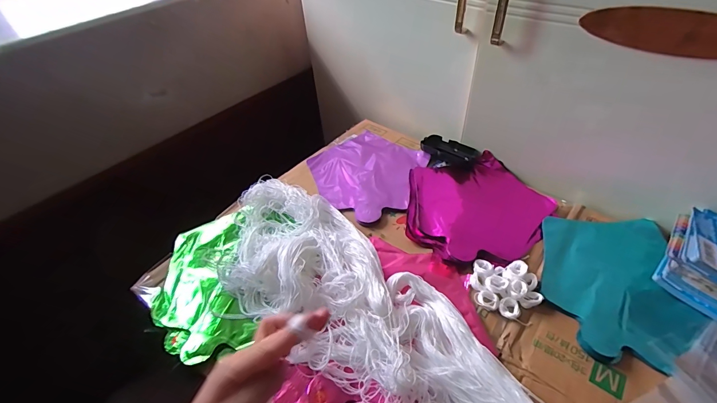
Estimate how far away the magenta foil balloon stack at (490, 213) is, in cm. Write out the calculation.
Edge pixels: (407, 206), (556, 206)
Physical size ≈ 25.5 cm
Size in pixels = 556 - 407 = 149 px
Focal length ≈ 350 px
Distance from the camera = focal length × physical size / size in pixels = 350 × 25.5 / 149 = 59.9 cm
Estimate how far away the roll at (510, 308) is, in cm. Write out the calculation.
Edge pixels: (509, 297), (509, 319)
Physical size ≈ 2.9 cm
Size in pixels = 319 - 297 = 22 px
Distance from the camera = focal length × physical size / size in pixels = 350 × 2.9 / 22 = 46.1 cm
